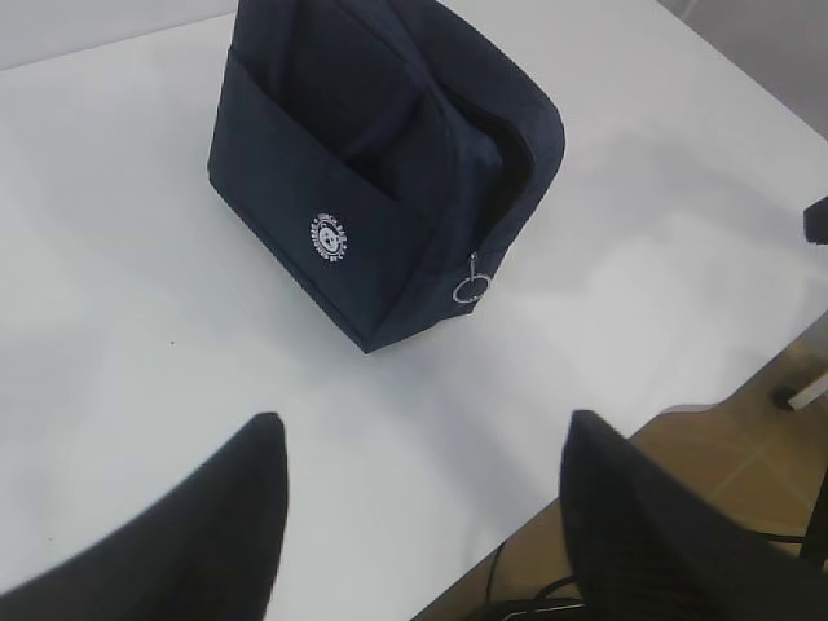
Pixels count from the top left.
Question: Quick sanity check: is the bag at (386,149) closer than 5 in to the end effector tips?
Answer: no

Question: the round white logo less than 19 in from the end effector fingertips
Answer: yes

